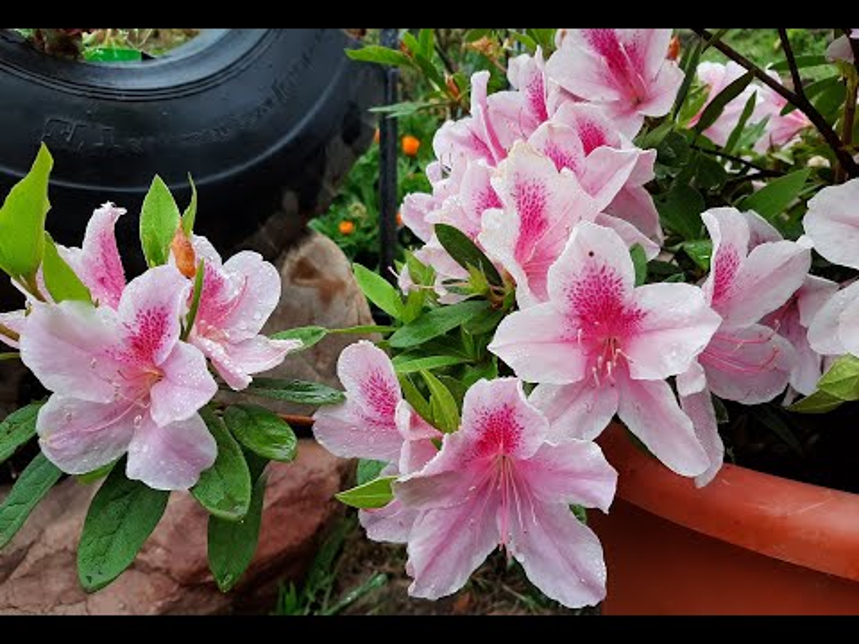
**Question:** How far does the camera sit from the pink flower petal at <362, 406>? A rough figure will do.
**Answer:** Looks like 47 centimetres.

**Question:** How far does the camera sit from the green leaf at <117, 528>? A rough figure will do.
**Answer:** Looks like 45 centimetres.

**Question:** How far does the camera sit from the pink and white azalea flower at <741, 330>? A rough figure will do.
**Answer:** Looks like 49 centimetres.

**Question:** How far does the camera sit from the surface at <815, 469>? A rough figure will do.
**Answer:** Looks like 60 centimetres.

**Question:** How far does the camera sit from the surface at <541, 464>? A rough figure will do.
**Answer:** Looks like 45 centimetres.

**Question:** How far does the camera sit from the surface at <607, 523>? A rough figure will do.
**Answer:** Looks like 63 centimetres.

